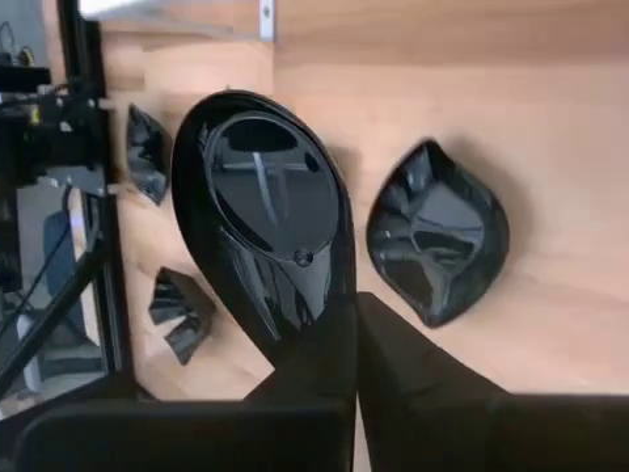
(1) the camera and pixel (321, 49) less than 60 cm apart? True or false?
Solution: true
